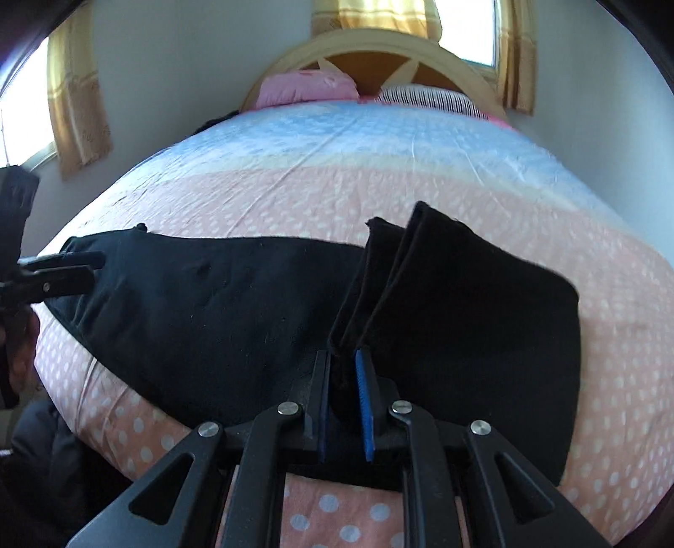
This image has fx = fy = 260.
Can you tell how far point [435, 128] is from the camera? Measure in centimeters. Roughly 63.5 cm.
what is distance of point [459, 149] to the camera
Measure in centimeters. I'd estimate 46.8 cm.
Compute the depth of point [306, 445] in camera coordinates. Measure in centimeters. Looks like 6.2 cm.
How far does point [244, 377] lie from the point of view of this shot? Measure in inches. It's roughly 5.2 in from the lens.
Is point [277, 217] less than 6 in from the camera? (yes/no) no
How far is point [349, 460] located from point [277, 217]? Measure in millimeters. I get 238 mm.
